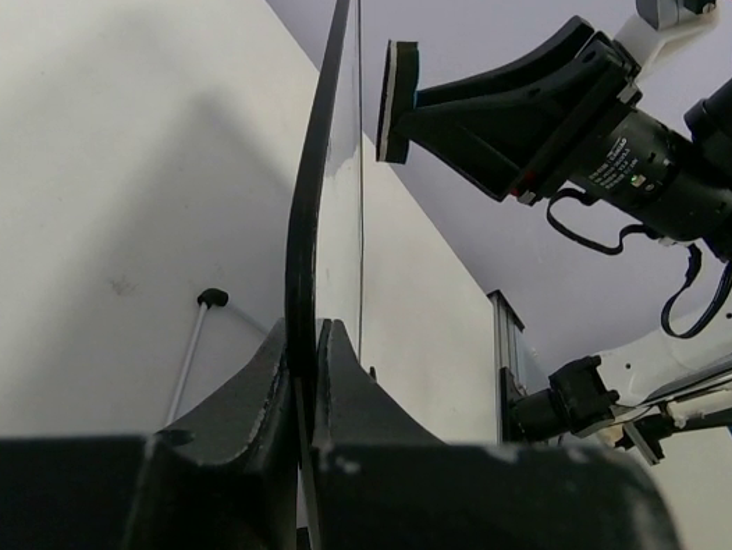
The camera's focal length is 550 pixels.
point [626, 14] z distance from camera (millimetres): 786
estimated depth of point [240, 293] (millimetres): 423
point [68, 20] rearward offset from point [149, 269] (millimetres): 57
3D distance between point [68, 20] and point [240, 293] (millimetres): 255
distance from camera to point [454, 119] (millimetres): 323
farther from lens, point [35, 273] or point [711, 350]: point [711, 350]
